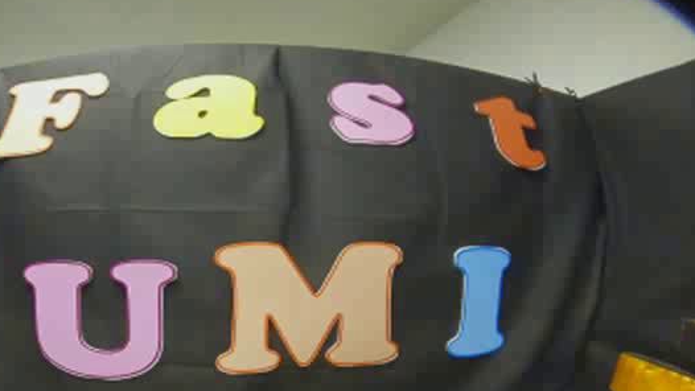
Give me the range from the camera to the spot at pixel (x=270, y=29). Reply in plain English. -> 170.3 cm or so.
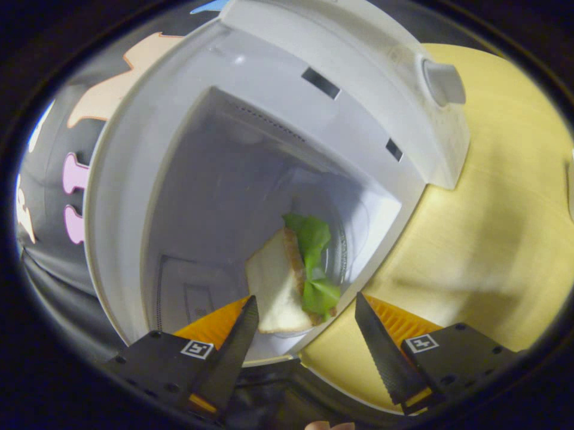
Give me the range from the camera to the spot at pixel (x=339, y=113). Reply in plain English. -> 9.0 cm or so.
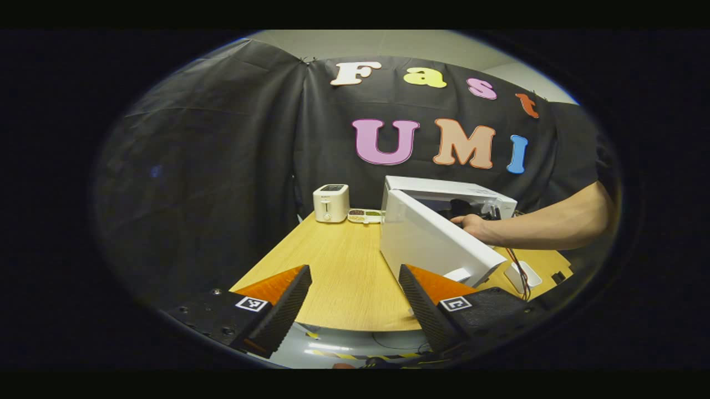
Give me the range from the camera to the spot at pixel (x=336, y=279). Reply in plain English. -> 39.0 cm or so.
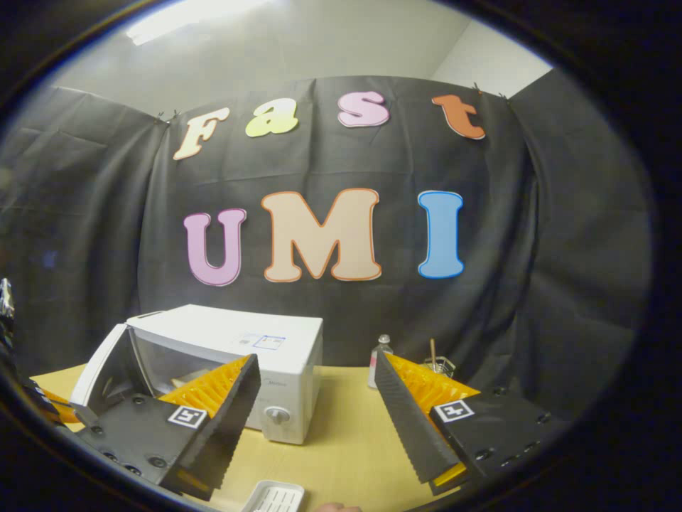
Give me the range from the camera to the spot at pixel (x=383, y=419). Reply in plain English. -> 40.2 cm or so.
